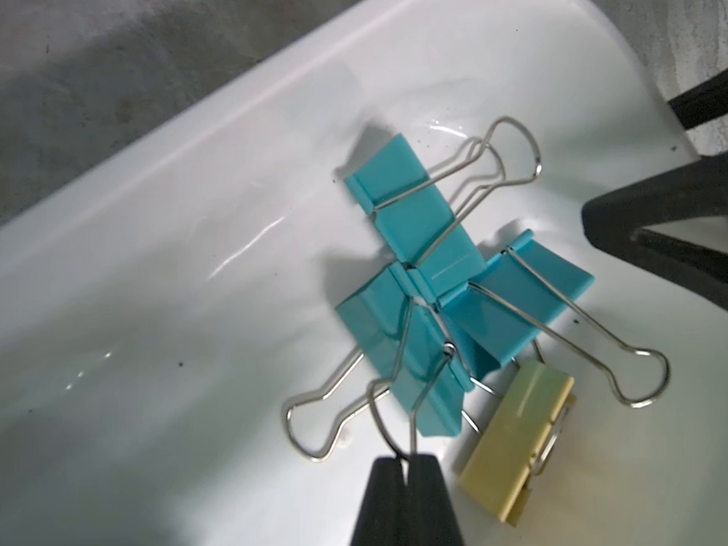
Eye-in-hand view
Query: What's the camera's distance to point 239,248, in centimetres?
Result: Around 13.1 centimetres.
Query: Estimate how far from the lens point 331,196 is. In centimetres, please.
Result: Around 14.0 centimetres.
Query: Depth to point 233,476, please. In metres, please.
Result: Around 0.130 metres.
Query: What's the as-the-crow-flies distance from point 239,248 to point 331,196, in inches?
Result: Around 1.3 inches.
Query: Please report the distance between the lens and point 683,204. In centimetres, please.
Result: Around 9.2 centimetres.
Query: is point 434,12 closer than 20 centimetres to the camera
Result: Yes.
